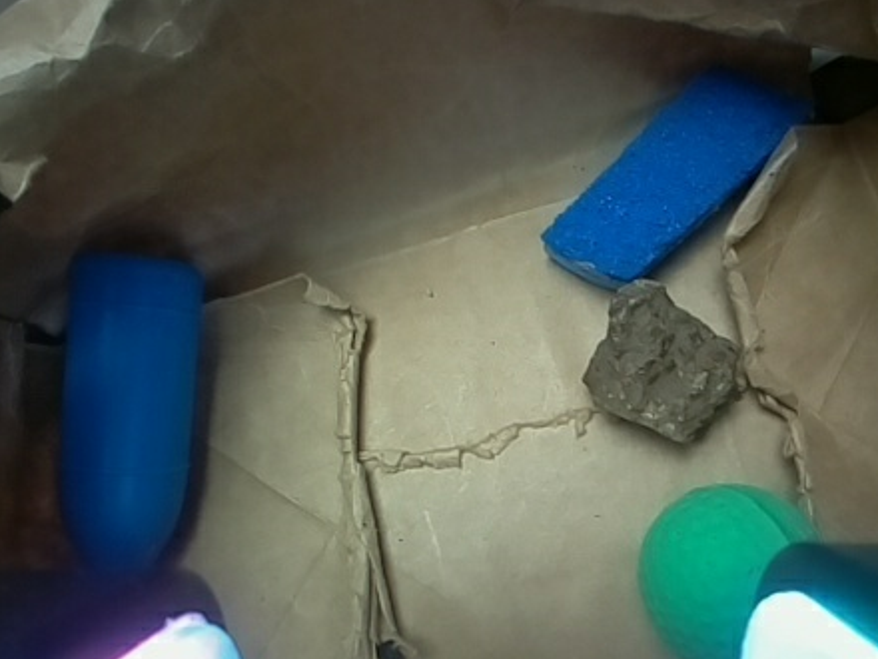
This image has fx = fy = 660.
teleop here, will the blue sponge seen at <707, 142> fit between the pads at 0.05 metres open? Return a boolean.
True
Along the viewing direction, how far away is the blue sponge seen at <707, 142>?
Approximately 0.164 metres
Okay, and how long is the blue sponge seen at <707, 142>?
Approximately 0.069 metres
